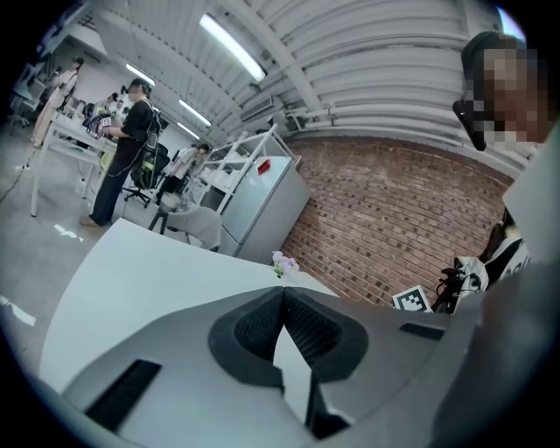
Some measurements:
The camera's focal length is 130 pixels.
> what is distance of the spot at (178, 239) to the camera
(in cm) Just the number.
175
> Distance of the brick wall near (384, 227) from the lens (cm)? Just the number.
100
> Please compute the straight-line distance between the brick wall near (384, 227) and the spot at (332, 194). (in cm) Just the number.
65
